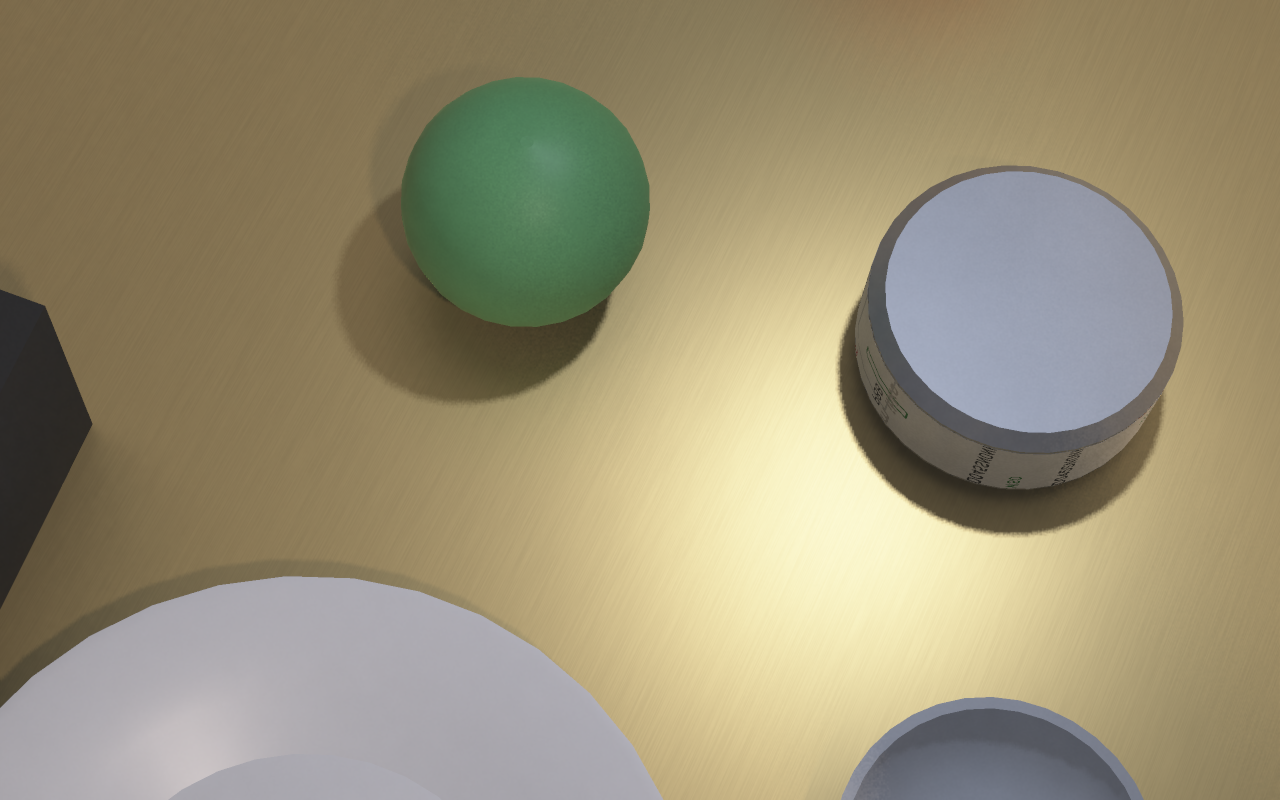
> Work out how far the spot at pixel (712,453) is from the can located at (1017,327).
About 0.09m
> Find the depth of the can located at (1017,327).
About 0.65m
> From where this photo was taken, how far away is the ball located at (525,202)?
About 0.62m
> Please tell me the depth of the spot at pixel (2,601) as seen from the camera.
About 0.64m
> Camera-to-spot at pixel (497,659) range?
About 0.62m
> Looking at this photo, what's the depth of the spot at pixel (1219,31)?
About 0.73m
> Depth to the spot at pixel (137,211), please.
About 0.69m
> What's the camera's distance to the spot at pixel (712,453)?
About 0.67m
